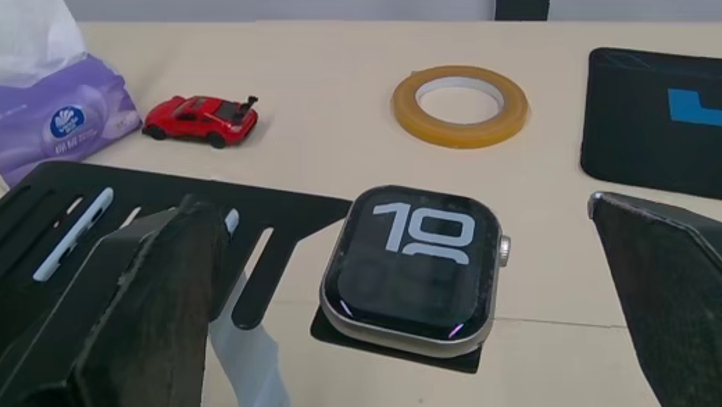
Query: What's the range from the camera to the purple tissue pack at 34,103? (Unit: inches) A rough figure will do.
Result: 17 in.
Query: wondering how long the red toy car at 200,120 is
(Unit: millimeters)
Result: 98 mm.
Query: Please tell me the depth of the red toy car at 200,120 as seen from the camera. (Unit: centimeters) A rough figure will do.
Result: 46 cm.
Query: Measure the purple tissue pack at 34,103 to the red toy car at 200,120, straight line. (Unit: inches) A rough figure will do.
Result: 5 in.
